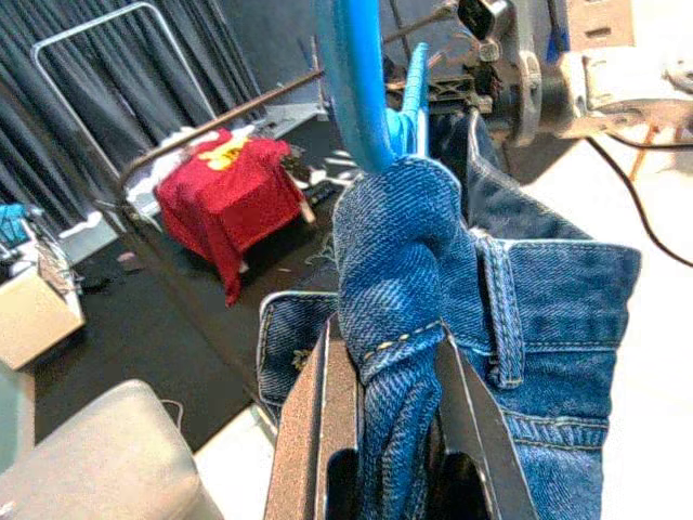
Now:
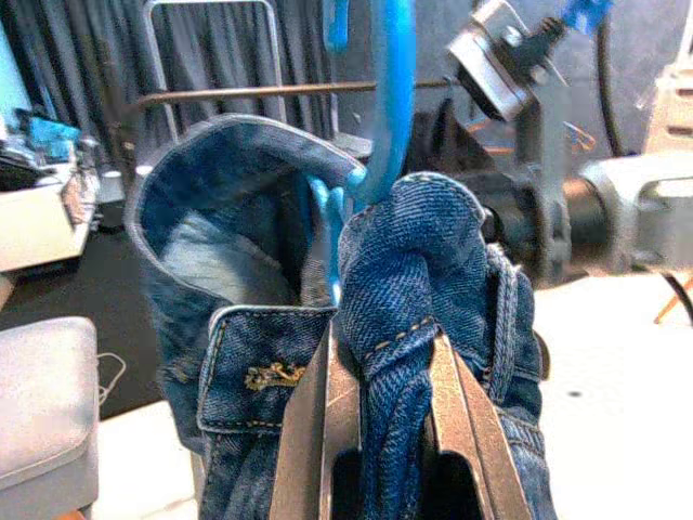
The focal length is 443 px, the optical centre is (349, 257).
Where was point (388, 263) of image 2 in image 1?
moved
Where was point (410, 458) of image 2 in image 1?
on the gripper
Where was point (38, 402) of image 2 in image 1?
[140, 468]
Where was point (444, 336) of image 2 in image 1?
on the gripper
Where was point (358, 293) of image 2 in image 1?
on the gripper
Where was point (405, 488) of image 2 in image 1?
on the gripper
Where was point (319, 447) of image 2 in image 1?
on the gripper
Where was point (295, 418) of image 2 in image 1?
on the gripper
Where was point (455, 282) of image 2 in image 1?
on the gripper
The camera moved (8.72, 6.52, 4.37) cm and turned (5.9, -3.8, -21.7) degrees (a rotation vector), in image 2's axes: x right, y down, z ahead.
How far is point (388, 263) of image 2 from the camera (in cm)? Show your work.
In image 1: it moved, so can't triangulate
Depth ~ 8.2 cm
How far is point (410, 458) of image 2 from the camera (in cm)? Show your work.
In image 1: it moves with the camera, so can't triangulate
Depth ~ 7.0 cm
